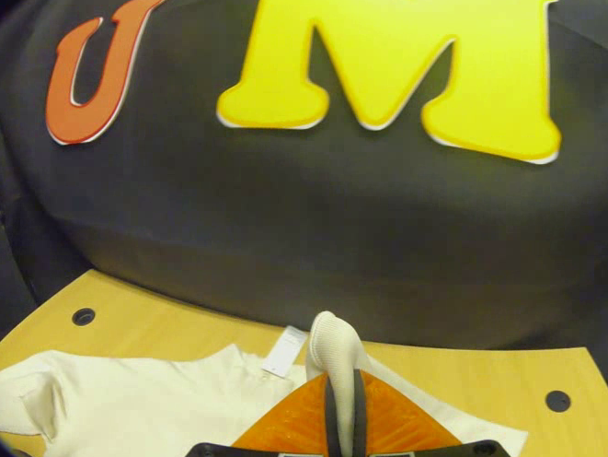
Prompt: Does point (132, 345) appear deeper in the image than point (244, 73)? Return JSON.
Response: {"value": true}

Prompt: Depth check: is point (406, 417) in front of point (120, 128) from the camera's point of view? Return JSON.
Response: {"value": true}

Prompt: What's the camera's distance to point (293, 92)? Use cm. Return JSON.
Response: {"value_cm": 28.3}

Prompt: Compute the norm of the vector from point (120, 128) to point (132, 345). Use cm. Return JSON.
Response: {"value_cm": 39.4}

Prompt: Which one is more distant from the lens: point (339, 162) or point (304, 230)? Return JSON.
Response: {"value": "point (304, 230)"}

